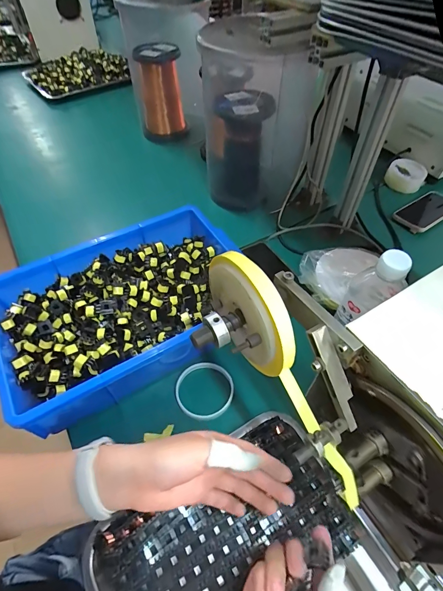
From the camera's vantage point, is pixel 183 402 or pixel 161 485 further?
pixel 183 402

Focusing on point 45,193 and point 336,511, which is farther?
point 45,193

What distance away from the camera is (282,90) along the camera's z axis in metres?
0.516

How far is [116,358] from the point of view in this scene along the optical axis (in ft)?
1.389

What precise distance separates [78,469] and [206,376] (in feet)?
0.742

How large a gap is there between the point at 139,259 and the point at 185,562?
1.306 feet

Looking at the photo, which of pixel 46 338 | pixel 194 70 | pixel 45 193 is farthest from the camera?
pixel 45 193

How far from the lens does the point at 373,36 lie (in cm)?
38.0

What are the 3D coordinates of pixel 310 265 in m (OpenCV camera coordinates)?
(0.160, -0.054, 0.582)

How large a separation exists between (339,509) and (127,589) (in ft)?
0.806

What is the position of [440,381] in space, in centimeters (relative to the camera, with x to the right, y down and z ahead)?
(15.9, 6.2, 23.5)

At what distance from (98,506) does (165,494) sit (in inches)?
2.45

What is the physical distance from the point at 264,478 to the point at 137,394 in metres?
0.235

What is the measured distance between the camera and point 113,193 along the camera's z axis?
113.3 cm

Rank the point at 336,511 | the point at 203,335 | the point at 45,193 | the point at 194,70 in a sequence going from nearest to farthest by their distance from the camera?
the point at 203,335
the point at 336,511
the point at 194,70
the point at 45,193

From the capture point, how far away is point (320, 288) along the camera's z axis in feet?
1.862

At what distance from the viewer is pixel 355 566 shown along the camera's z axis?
351mm

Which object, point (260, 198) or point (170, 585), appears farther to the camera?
point (260, 198)

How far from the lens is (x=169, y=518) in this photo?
365mm

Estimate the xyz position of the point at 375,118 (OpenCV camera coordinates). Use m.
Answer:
(0.239, -0.274, 0.502)

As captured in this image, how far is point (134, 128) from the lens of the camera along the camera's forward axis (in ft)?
2.844

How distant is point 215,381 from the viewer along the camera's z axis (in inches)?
19.25

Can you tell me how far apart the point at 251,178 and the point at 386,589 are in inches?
26.77
